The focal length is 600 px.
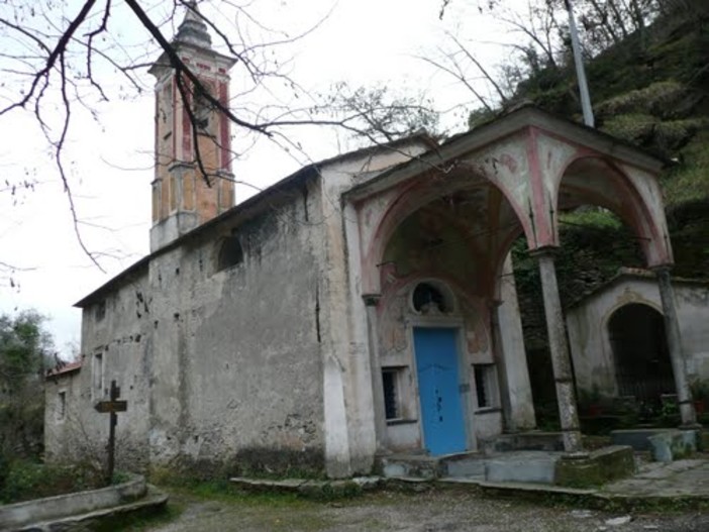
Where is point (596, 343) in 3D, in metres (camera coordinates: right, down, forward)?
(5.88, 1.89, 14.59)

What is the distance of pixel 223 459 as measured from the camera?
11820 mm

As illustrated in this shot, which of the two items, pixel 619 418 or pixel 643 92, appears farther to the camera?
pixel 643 92

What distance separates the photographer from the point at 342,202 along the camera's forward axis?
10492 millimetres

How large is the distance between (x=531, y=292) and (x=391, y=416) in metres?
7.77

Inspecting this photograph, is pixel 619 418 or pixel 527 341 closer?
pixel 619 418

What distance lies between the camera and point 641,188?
987 cm

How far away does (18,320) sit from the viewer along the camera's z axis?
2455 cm

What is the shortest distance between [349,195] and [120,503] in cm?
588

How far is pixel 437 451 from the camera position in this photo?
10.9 m

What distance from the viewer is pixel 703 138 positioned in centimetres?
1792

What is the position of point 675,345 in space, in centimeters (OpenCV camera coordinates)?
(502, 125, 940)

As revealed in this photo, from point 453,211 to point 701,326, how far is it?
609cm

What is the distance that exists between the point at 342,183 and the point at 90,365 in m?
12.4

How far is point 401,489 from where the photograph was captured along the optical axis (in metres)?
8.77

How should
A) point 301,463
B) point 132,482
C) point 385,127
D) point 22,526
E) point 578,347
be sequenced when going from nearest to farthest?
1. point 385,127
2. point 22,526
3. point 132,482
4. point 301,463
5. point 578,347

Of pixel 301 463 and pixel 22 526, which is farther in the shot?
pixel 301 463

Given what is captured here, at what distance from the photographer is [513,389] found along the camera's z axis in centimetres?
1236

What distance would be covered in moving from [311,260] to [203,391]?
4479 millimetres

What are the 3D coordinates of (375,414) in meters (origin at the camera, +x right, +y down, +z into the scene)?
(0.34, 2.42, 9.77)

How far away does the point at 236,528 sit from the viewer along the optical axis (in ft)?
25.1

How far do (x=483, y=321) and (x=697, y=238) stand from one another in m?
7.65

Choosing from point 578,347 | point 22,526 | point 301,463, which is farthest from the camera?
point 578,347
